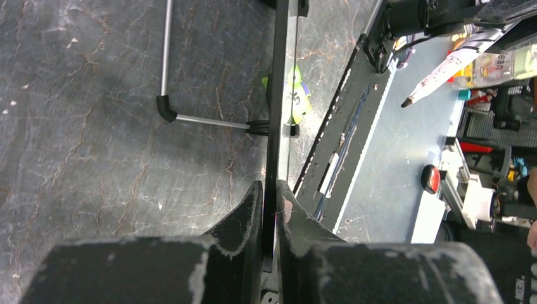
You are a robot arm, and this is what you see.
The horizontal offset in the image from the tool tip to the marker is 0.108 m to the right.
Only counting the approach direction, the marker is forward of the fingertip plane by 0.048 m.
